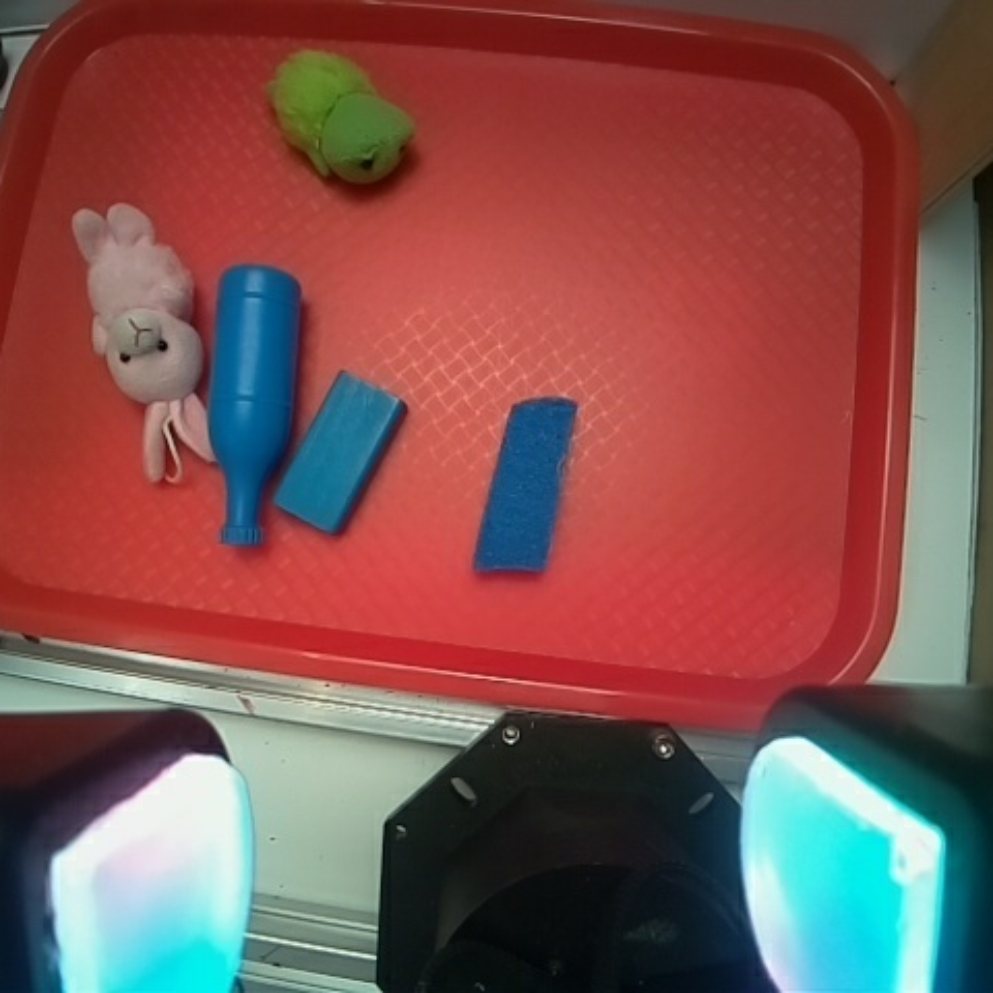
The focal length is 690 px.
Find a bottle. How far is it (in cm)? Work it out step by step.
Location: (255, 394)
Opposite edges: (240, 547), (262, 266)
Size in the image = √((262 − 240)² + (547 − 266)²) = 282 px
True size ≈ 11.4 cm
Distance from the camera = focal length × true size ÷ size in the image = 690 × 11.4 ÷ 282 = 27.9 cm
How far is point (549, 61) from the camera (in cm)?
30.6
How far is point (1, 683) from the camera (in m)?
0.294
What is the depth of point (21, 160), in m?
0.302
